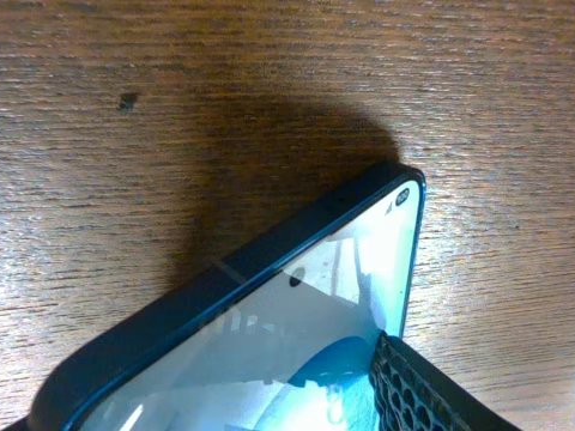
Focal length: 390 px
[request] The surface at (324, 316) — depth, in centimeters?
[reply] 8.2 centimeters
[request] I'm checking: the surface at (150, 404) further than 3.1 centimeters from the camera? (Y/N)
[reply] Y
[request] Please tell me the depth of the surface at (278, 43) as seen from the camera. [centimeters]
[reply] 6.7 centimeters
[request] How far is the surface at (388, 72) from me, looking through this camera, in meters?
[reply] 0.073 meters
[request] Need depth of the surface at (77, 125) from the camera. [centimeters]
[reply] 6.9 centimeters
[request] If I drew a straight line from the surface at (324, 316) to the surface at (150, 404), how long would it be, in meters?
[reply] 0.037 meters
